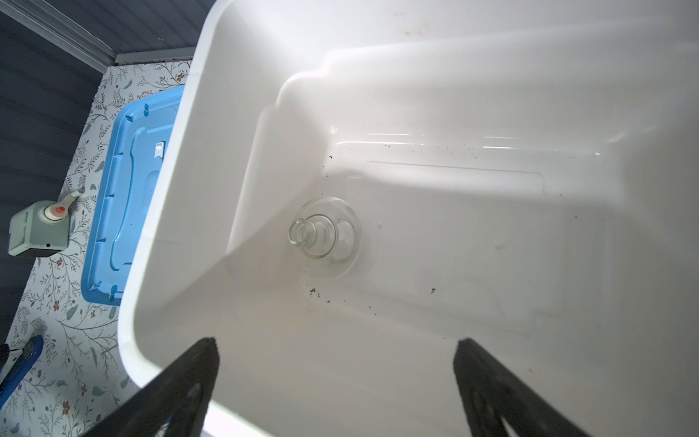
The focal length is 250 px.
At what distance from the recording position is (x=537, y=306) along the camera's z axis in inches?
8.28

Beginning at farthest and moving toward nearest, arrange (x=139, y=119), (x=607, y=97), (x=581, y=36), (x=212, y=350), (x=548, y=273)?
(x=139, y=119)
(x=548, y=273)
(x=607, y=97)
(x=581, y=36)
(x=212, y=350)

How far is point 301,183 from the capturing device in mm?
270

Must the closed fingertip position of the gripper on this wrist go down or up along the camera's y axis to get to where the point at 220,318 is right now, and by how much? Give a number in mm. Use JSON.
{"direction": "down", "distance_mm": 22}

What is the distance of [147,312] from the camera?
14.2cm

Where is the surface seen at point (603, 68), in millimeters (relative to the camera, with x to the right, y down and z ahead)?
(165, -83, 151)

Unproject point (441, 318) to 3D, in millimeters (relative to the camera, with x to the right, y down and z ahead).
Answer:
(100, 95, 233)

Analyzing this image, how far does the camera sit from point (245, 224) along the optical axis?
0.20 meters

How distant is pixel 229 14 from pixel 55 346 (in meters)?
0.59

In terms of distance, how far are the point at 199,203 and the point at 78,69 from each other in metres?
0.68

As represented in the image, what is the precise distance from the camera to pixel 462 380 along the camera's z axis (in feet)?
0.30

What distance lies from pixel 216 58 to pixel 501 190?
0.861 ft

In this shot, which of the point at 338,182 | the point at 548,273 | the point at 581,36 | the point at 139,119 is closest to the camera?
the point at 581,36

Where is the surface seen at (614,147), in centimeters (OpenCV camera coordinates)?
(24.1, -5.2, 21.1)

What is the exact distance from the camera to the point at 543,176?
0.23m

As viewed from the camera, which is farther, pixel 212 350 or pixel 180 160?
pixel 180 160

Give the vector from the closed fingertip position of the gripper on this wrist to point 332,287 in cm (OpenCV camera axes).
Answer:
(-0.3, 2.8, 18.3)

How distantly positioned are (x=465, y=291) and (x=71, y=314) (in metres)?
0.62

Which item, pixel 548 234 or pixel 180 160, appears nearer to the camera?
pixel 180 160

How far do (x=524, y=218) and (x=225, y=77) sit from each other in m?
0.28

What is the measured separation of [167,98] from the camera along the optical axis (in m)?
0.43

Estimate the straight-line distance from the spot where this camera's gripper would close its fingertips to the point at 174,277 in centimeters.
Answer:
11.9

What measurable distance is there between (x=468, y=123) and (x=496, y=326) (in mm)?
178

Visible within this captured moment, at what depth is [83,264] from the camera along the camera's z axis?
1.445 feet

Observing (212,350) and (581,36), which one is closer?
(212,350)

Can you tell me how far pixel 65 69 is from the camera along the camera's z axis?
0.53 meters

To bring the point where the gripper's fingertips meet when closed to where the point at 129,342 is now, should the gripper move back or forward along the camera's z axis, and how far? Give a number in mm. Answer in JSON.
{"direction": "forward", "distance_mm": 39}
